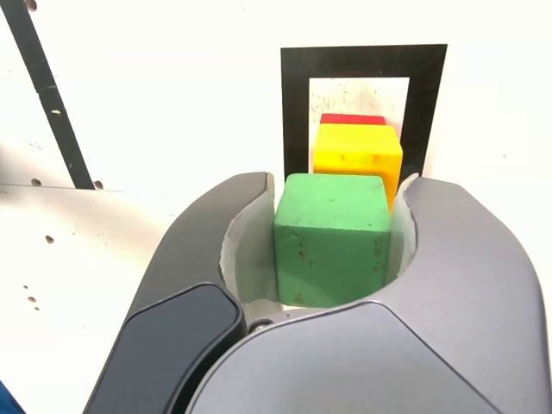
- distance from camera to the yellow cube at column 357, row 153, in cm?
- 15.1 cm
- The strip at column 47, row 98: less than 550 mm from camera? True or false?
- true
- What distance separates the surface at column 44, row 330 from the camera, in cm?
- 43.5 cm
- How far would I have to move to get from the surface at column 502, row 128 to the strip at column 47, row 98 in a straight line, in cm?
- 32.4 cm
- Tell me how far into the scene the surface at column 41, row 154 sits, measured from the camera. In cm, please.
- 28.7 cm
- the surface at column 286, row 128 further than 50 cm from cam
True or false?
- false
